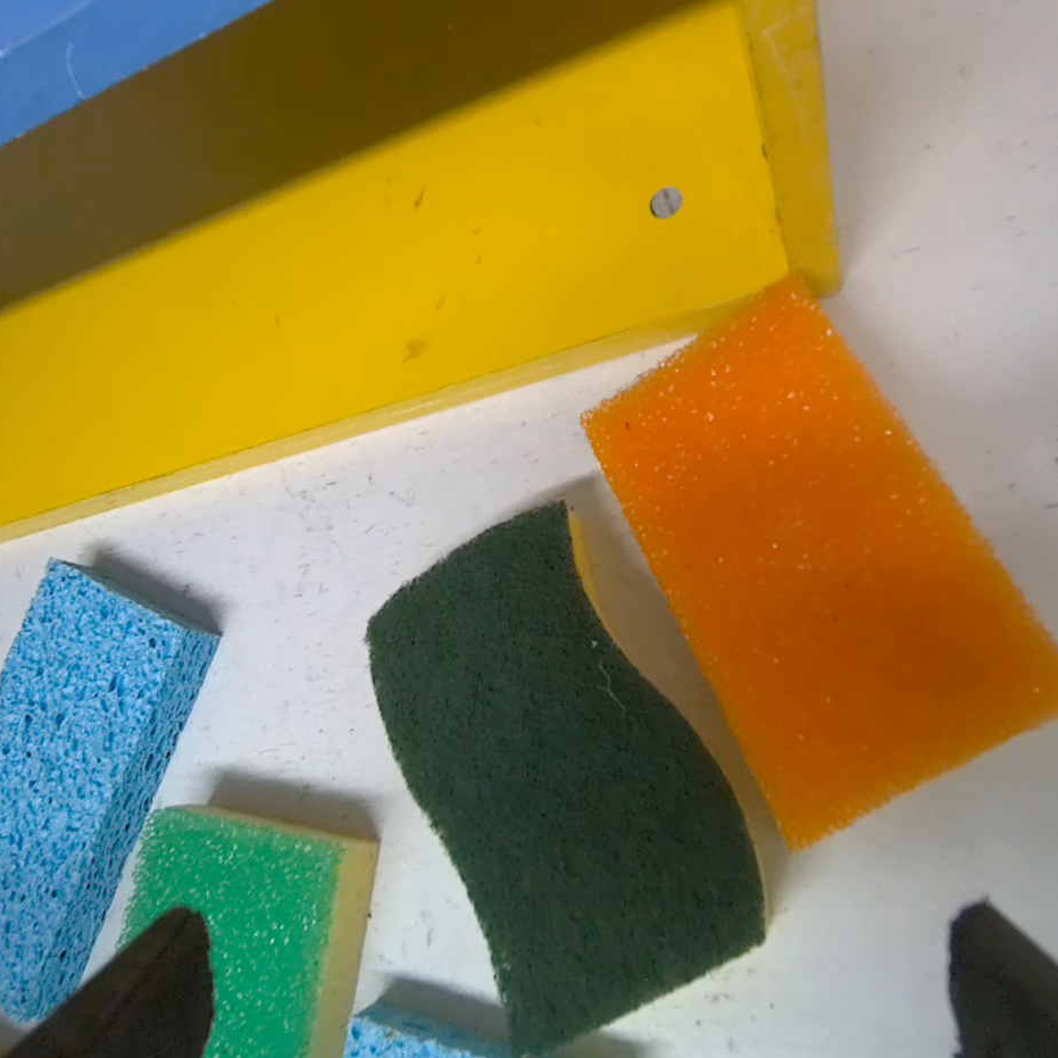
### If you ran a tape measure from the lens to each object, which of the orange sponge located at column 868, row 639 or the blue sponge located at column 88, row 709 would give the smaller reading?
The orange sponge

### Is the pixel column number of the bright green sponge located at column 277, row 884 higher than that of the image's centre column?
No

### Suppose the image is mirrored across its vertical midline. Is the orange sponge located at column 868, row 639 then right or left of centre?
Left

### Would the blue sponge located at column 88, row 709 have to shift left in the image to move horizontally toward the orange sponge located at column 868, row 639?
No

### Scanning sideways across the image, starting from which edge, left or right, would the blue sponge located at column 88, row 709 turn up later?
Right

